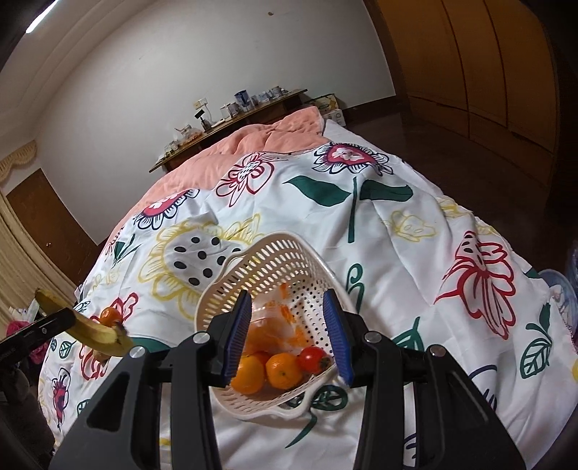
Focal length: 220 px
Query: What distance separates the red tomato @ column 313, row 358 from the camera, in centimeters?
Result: 18.7 cm
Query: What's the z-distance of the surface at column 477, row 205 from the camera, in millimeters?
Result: 937 mm
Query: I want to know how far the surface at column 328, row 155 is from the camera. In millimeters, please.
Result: 550 mm
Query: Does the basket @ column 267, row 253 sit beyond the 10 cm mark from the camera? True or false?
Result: true
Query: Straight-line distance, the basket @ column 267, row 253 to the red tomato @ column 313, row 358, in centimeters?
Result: 12.5 cm
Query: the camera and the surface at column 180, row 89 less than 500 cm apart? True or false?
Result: true
